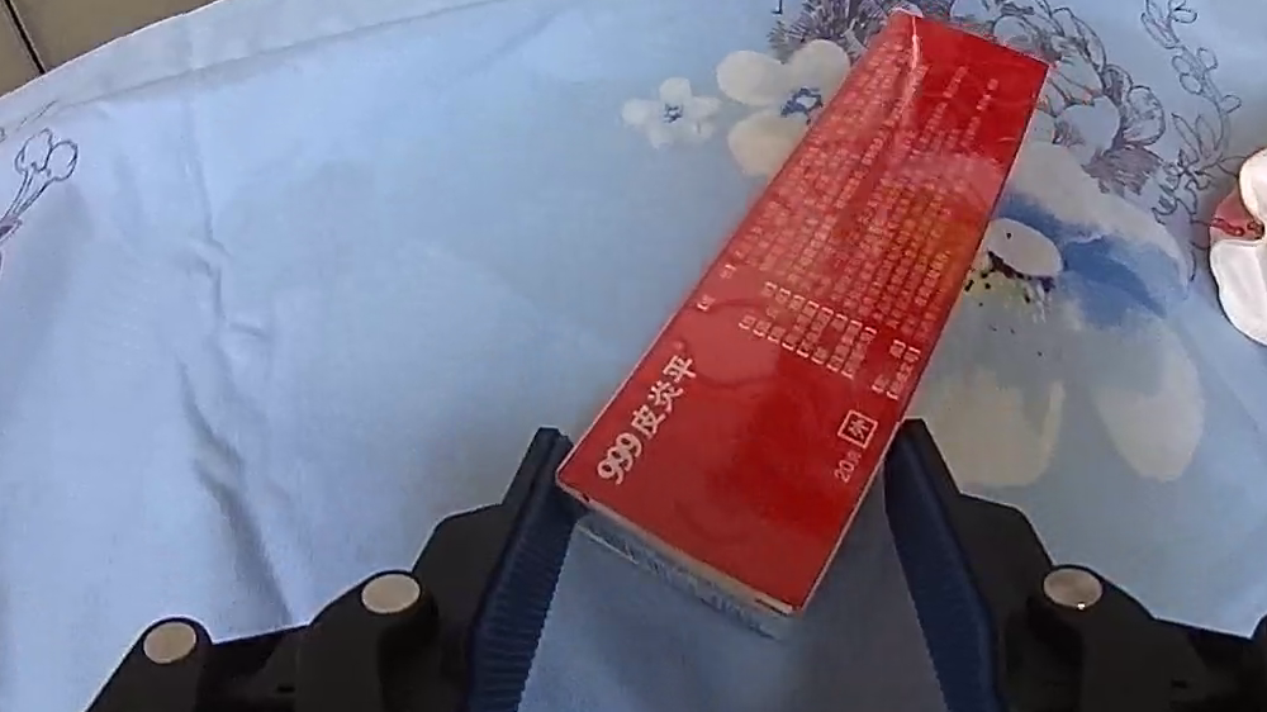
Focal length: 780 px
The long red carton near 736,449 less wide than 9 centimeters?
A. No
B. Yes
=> B
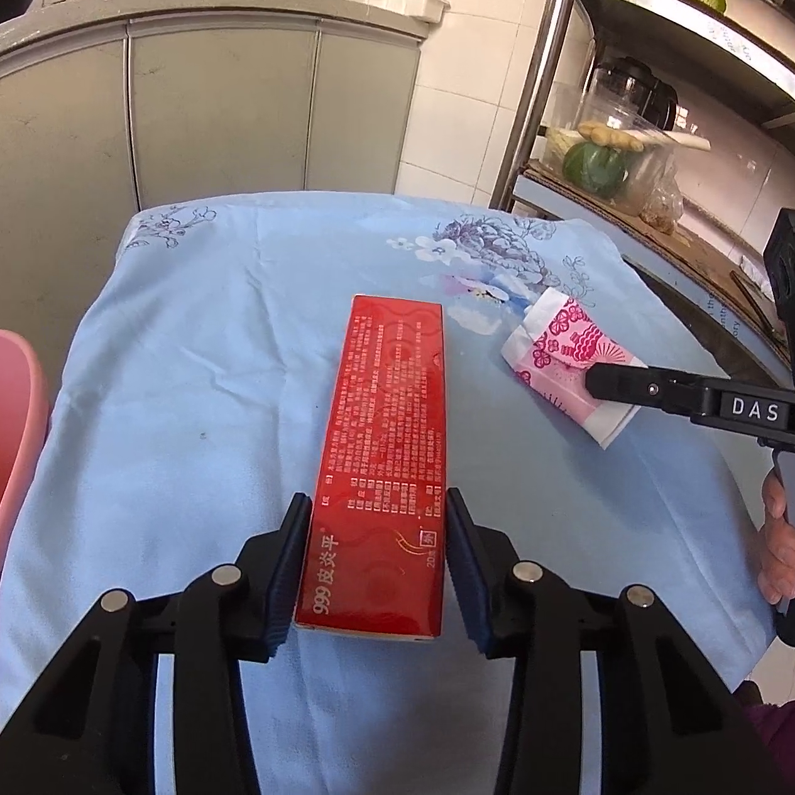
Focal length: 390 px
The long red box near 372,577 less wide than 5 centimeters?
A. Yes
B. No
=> A
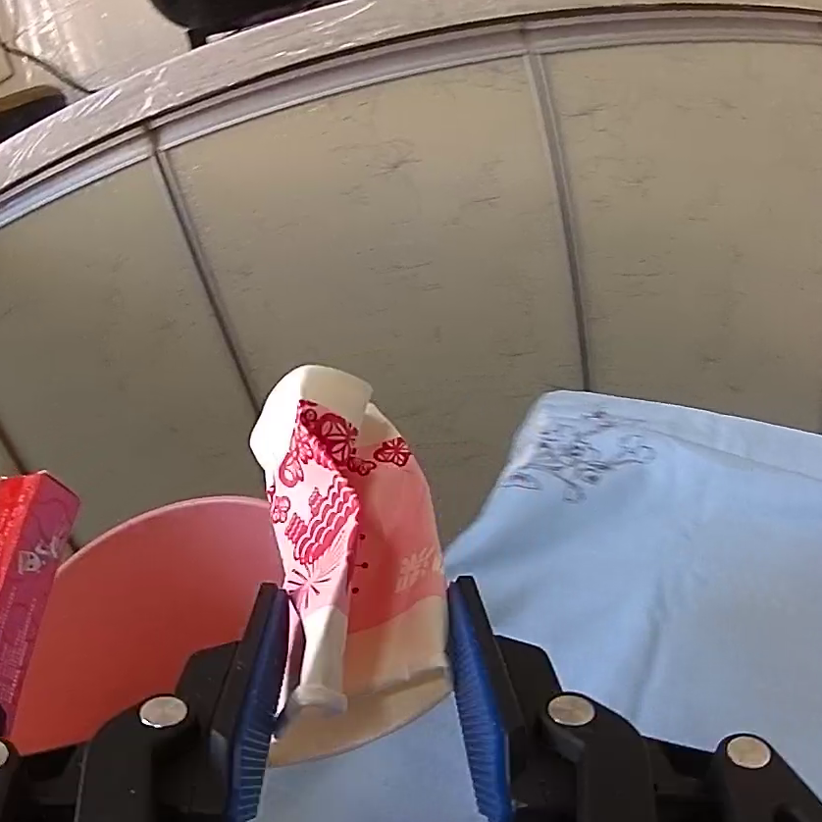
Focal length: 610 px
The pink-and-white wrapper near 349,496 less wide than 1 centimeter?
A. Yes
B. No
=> B
